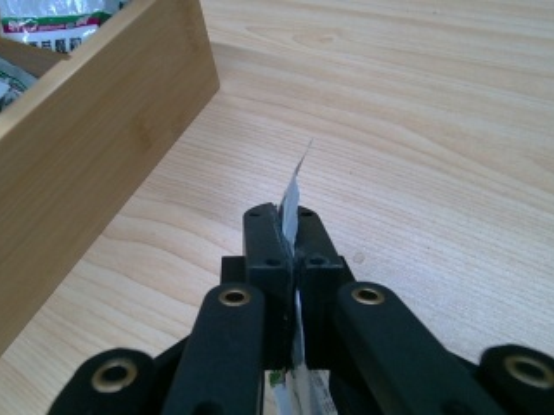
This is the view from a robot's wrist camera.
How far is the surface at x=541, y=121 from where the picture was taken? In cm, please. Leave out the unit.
20.8

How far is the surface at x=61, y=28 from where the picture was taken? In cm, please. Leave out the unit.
16.7

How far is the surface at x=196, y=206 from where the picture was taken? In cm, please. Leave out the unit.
19.5

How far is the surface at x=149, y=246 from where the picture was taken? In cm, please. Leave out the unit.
18.4

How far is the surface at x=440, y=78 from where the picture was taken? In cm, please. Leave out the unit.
23.3

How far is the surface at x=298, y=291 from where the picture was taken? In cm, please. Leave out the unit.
8.1

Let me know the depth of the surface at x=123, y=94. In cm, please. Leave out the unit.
17.2

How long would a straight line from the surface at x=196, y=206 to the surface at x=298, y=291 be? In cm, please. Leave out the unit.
12.5

